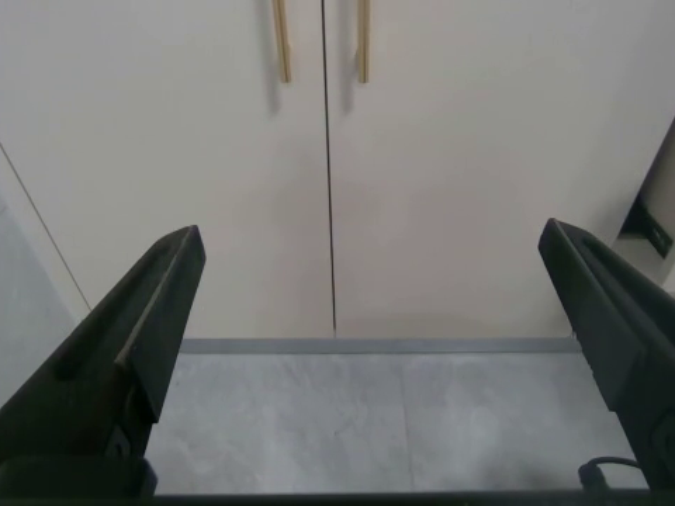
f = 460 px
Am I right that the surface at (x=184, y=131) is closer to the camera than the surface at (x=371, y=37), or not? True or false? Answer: False
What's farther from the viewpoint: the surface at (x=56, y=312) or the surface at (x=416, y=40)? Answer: The surface at (x=56, y=312)
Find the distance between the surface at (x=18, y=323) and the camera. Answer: About 62.8 centimeters
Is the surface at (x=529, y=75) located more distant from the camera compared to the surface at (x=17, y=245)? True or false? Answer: False
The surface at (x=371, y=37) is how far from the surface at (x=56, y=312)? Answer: About 60.8 centimeters
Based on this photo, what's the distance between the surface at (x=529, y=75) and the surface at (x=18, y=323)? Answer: About 72.5 centimeters
